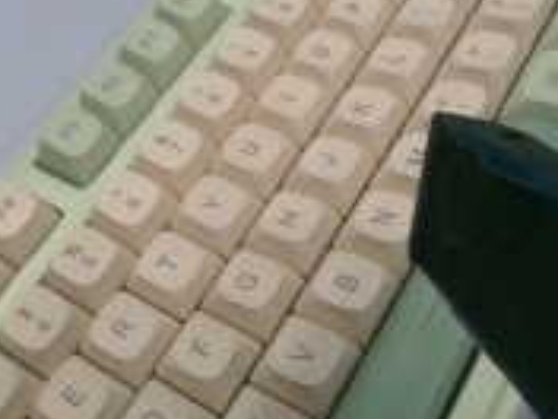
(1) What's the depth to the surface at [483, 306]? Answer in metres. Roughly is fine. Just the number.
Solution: 0.10
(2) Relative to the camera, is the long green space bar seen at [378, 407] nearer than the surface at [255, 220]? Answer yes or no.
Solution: Yes
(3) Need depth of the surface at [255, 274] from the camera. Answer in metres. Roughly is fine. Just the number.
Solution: 0.16
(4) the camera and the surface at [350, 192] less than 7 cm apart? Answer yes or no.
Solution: No
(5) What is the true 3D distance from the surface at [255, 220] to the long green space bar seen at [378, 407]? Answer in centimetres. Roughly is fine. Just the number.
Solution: 5
